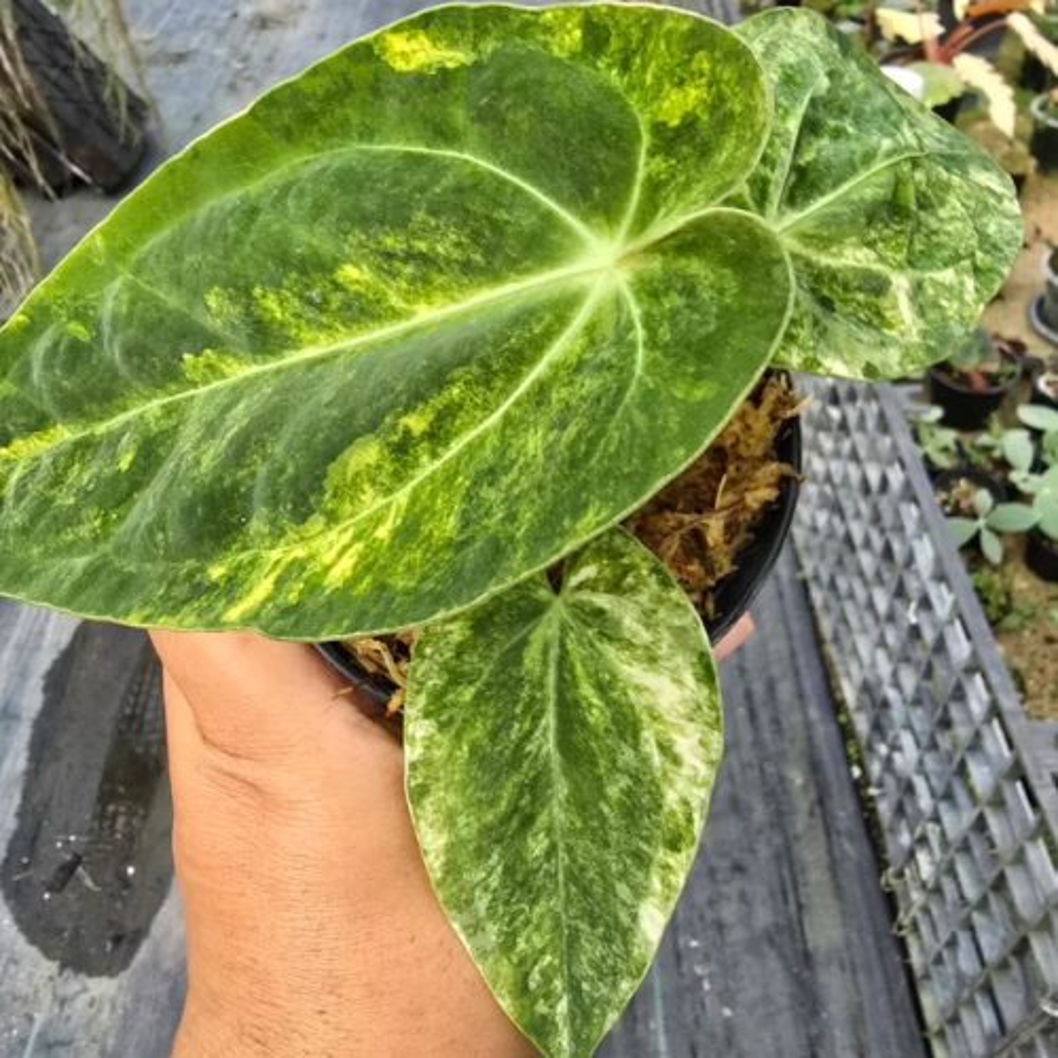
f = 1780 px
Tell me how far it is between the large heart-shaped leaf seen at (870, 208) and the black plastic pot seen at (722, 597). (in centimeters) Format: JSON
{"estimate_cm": 9.2}
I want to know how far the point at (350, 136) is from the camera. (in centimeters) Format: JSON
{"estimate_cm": 35.2}
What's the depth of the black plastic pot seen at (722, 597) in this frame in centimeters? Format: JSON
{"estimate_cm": 40.5}
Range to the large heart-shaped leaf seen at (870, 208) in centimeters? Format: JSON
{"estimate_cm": 38.6}
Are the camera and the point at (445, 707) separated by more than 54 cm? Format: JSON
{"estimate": false}
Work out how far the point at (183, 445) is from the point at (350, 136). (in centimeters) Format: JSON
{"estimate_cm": 7.0}
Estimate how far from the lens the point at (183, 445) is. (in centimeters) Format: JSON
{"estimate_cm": 35.4}
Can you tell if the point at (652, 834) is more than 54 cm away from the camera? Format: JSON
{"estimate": false}
